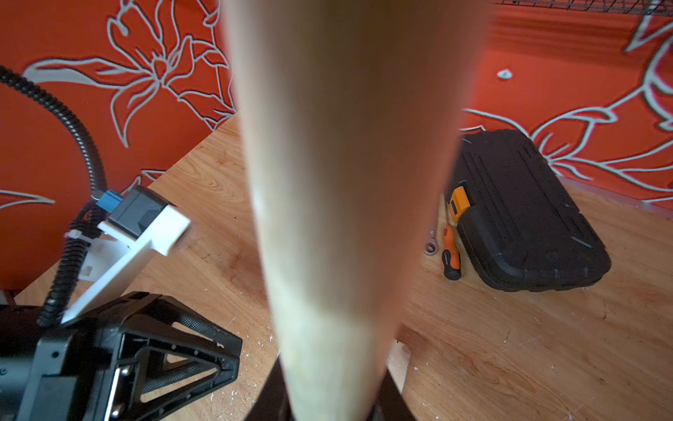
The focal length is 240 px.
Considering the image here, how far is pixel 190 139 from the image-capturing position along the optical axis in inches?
25.05

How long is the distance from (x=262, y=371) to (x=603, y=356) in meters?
0.429

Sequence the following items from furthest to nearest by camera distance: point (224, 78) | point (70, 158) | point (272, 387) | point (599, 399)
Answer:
point (224, 78)
point (70, 158)
point (599, 399)
point (272, 387)

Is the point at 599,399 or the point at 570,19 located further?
the point at 570,19

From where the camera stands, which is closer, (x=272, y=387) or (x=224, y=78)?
(x=272, y=387)

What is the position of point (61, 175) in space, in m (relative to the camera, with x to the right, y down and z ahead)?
(-0.528, -0.055, 0.463)

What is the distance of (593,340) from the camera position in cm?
29.6

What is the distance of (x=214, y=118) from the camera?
669mm

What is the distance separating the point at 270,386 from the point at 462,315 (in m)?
0.342

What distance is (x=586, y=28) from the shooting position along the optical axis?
305 mm

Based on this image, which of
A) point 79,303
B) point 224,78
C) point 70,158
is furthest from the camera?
point 224,78

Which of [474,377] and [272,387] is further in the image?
[474,377]

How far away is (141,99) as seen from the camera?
1.697 ft

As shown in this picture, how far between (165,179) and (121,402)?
0.513 meters

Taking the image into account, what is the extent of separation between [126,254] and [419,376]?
338 millimetres

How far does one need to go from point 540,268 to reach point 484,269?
0.059 meters

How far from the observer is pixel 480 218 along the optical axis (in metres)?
0.333

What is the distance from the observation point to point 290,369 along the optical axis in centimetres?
6.3

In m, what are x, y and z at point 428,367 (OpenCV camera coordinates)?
(0.128, 0.194, 0.303)

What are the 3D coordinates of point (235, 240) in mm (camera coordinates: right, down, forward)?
(-177, 62, 444)

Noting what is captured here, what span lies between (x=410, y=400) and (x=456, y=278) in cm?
16.0

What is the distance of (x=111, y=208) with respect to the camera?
7.09 inches

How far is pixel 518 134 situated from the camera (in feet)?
1.316
